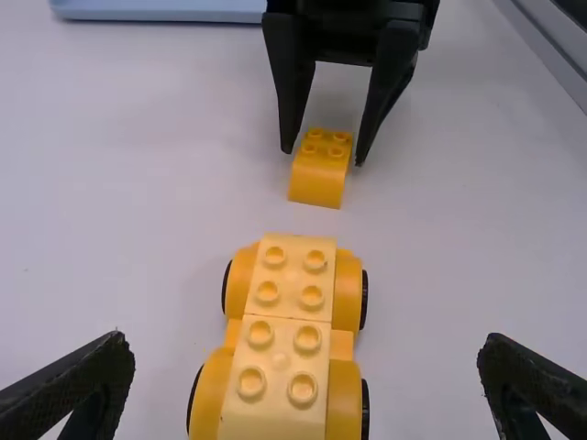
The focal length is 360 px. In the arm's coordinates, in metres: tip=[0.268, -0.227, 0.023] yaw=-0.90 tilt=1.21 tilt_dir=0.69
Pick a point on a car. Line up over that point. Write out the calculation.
Car: at (290, 321)
Going straight down, the gripper lands at: (307, 382)
Error right in the image ≈ -0.006 m
Error up in the image ≈ 0.021 m
Image right, in the arm's axes = (cos(yaw), sin(yaw)) = (cos(-0.90), sin(-0.90)) = (0.622, -0.783)
Image up, in the arm's axes = (-sin(yaw), cos(yaw)) = (0.783, 0.622)
Move = error right * image right + error up * image up = -0.006 * (0.622, -0.783) + 0.021 * (0.783, 0.622) = (0.013, 0.018) m
Target = tip + move = (0.268, -0.227) + (0.013, 0.018) = (0.281, -0.209) m
Distance to move = sqrt(0.013^2 + 0.018^2) = 0.022 m
Lined up already (within 0.02 m)? 0.022 >= 0.02, so no
